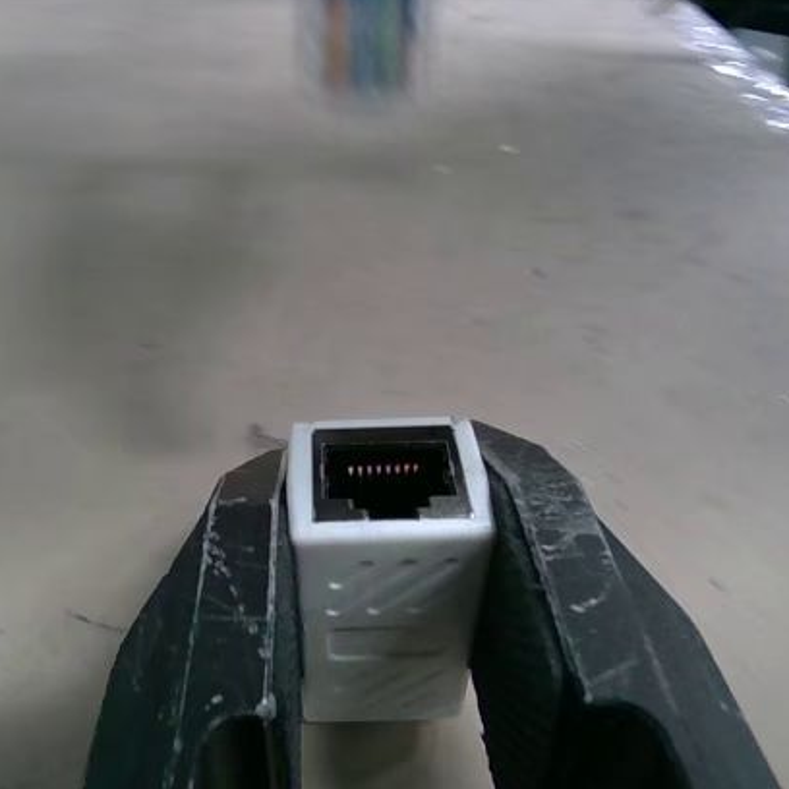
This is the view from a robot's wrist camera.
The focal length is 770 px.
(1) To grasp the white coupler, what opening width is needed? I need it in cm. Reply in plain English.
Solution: Probably around 1.8 cm.
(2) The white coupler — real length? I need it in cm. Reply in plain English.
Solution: Estimated 3.4 cm.
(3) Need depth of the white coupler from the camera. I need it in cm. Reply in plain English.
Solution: Roughly 7.3 cm from the viewpoint.
